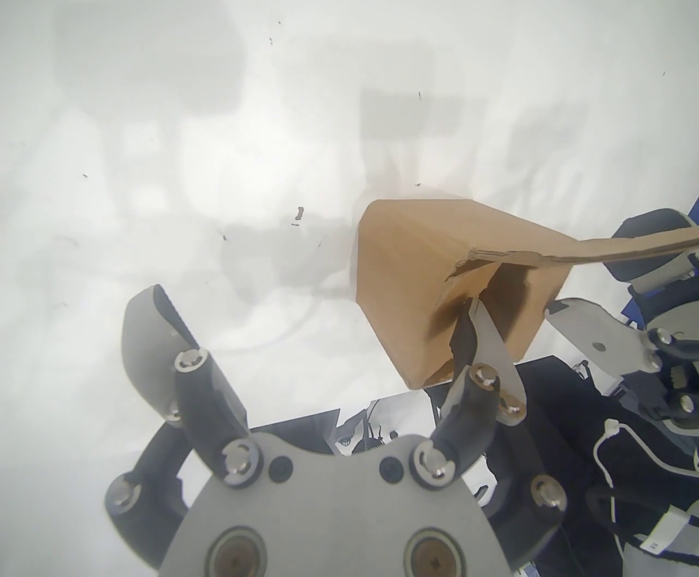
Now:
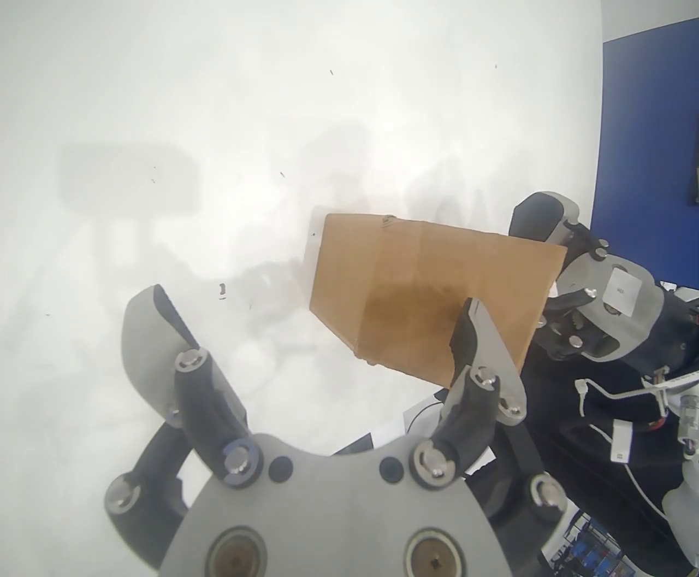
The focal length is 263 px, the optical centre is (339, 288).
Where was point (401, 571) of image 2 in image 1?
on the gripper
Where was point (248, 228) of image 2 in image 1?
[355, 149]
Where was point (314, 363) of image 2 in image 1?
[355, 323]
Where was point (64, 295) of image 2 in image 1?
[112, 157]
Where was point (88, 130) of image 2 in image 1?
out of view
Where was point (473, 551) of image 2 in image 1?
on the gripper
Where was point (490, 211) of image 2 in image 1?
[585, 226]
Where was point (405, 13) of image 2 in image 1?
out of view
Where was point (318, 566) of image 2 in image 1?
on the gripper
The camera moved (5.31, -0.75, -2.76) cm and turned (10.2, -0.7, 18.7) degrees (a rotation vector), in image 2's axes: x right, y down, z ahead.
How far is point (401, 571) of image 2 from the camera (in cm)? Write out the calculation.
Same point in image 1: it moves with the camera, so can't triangulate
Depth ≈ 4.2 cm
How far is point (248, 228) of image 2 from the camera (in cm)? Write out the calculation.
Same point in image 1: (355, 149)
Lens distortion: small
Corrected for the turn = (355, 149) rotated by (-10.2, 0.7, -18.7) degrees = (322, 205)
Shift in x = 322 − 248 = 74 px
Pixels from centre = 322 − 339 = -17 px
Depth = (focal length × move right − pixels from centre × move ahead) ÷ shift = (263 × 5.31 − (-17) × (-2.76)) ÷ 74 = (1396.53 − 46.92) ÷ 74 = 1349.61 ÷ 74 = 18.2 cm
